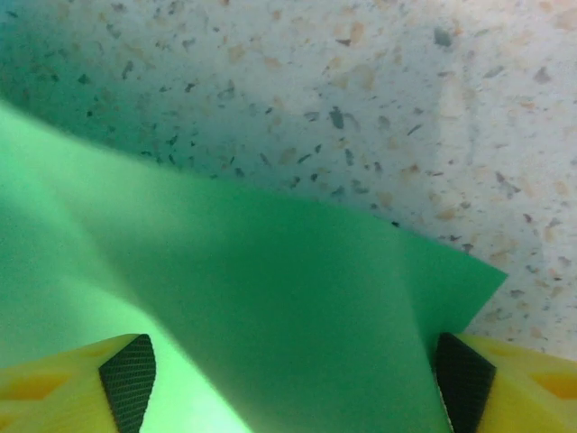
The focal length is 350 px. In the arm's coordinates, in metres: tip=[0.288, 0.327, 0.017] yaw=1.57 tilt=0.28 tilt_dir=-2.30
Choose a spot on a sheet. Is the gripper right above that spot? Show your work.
Sheet: pixel (297, 326)
Going straight down, the gripper lands at: (298, 342)
Offset right in the image ≈ 0.000 m
Offset up in the image ≈ 0.006 m
Image right, in the arm's axes = (cos(yaw), sin(yaw)) = (cos(1.57), sin(1.57)) = (0.001, 1.000)
Image up, in the arm's axes = (-sin(yaw), cos(yaw)) = (-1.000, 0.001)
Move = offset right × image right + offset up × image up = 0.000 × (0.001, 1.000) + 0.006 × (-1.000, 0.001) = (-0.006, 0.000) m
Target = tip + move = (0.288, 0.327) + (-0.006, 0.000) = (0.282, 0.327) m
Length of the move = √((-0.006)² + 0.000²) = 0.006 m
Lined up (within 0.02 m)? 0.006 < 0.02, so yes
